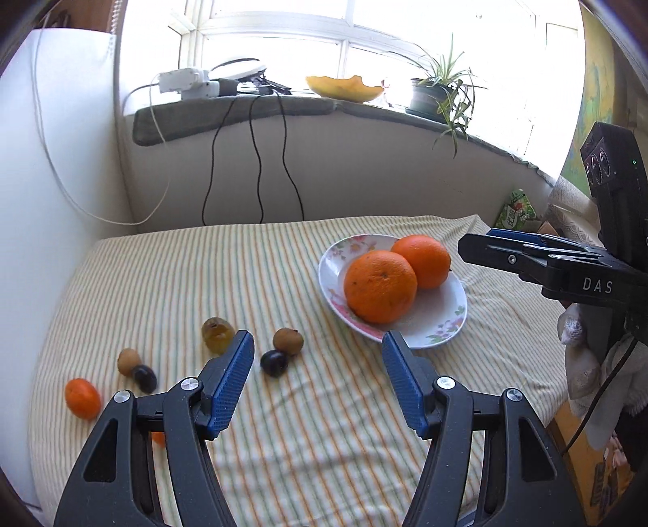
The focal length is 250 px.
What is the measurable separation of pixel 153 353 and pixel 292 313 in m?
0.15

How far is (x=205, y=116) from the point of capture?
1.234ft

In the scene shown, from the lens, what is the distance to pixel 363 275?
234mm

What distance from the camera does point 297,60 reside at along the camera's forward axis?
901 mm

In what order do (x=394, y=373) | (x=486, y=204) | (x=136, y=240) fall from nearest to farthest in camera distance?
(x=394, y=373)
(x=136, y=240)
(x=486, y=204)

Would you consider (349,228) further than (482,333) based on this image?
Yes

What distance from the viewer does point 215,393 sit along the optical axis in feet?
0.23

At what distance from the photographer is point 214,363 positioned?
0.290 feet

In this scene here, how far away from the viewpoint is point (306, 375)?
0.21 metres

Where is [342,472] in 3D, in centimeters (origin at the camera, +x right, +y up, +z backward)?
(1.7, -15.3, -14.1)

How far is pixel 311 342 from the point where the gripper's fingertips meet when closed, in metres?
0.11

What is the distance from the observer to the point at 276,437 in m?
0.16

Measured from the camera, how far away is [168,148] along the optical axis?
38.9 centimetres

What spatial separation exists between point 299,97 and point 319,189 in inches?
8.62

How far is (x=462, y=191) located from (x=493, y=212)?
0.23m

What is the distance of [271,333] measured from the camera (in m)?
0.24

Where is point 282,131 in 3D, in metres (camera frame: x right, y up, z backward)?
(-0.074, 0.271, -0.434)

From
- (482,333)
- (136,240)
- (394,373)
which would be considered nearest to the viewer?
(394,373)

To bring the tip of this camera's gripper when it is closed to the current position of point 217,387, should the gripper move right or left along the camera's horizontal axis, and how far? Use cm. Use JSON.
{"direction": "left", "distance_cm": 3.5}

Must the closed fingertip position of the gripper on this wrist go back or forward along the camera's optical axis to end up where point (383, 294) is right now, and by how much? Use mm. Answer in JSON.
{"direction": "forward", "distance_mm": 92}

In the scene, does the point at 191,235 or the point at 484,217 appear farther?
the point at 484,217

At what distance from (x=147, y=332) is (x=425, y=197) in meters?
0.70

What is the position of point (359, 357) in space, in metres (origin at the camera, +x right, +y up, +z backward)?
(0.037, -0.083, -0.224)

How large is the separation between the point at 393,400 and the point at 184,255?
30.7cm

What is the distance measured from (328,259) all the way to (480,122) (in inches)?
69.77

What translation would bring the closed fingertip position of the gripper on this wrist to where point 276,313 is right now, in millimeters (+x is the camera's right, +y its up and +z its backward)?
(-46, -12, -127)

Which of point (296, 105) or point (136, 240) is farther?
point (296, 105)
